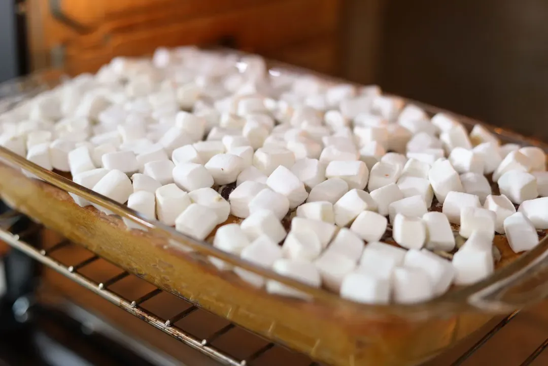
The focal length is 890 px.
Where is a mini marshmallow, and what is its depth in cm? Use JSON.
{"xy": [295, 274], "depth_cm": 23.2}
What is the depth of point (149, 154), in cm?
29.4
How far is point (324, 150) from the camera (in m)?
0.297
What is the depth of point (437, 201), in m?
0.284
